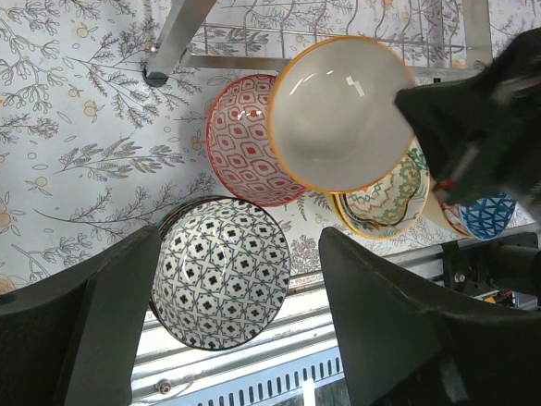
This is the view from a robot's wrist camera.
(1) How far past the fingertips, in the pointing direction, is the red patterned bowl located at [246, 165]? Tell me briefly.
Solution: Approx. 137 mm.
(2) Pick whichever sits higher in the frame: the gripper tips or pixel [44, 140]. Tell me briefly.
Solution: Pixel [44, 140] is higher in the frame.
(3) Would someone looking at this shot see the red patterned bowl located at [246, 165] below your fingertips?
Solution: No.
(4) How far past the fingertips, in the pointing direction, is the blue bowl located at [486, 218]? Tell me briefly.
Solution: Approx. 159 mm.
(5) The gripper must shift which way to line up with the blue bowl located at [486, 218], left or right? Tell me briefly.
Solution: Right!
